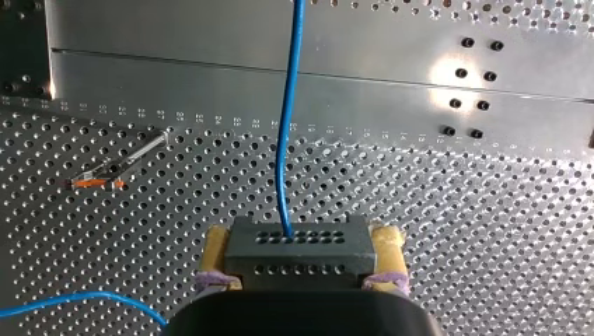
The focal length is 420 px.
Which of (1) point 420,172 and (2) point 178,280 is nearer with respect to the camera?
(1) point 420,172

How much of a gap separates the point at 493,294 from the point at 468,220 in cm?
10.8

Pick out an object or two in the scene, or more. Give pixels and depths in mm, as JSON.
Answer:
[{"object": "perforated silver metal desk", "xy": [449, 69], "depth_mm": 434}]

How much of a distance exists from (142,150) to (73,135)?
0.364ft

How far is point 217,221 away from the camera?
0.483m

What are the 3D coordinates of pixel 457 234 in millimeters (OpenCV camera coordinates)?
(184, 64, 492)

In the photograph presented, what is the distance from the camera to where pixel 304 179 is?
469mm

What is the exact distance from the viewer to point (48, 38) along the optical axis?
0.417 meters

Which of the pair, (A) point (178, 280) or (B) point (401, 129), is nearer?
(B) point (401, 129)

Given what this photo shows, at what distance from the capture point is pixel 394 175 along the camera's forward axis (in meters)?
0.470

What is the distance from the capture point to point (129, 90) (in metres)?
0.437

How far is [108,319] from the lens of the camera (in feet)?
1.708

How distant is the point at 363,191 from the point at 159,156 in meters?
0.229

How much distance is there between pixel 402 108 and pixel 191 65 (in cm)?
22.4

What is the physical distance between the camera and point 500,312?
0.524 metres

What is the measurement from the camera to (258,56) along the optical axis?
0.428 m

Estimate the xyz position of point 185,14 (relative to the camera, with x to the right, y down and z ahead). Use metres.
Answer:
(-0.111, -0.162, 0.416)
